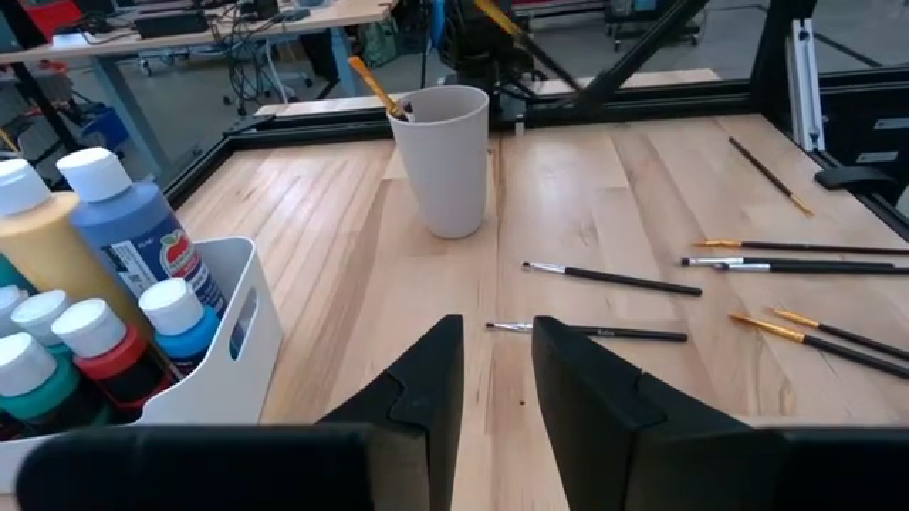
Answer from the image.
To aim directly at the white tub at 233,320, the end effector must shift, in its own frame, down.
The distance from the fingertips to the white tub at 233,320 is 0.22 m.
